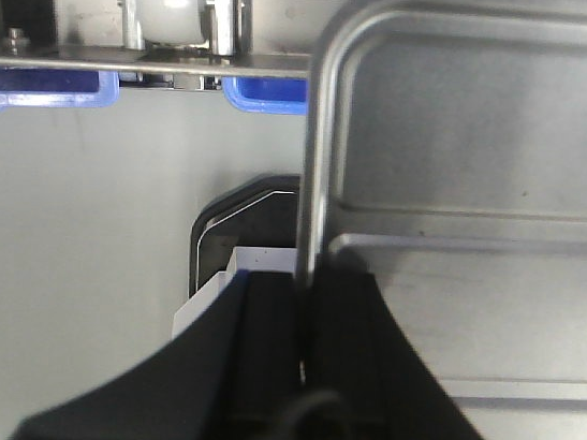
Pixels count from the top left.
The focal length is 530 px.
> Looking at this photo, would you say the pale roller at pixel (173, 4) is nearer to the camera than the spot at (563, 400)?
No
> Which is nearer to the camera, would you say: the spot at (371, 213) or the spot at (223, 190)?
spot at (371, 213)
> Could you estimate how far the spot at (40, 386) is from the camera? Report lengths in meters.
1.052
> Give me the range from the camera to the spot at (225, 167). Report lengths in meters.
0.962
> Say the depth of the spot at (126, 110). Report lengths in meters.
0.926
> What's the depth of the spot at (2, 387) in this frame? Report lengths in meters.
1.085
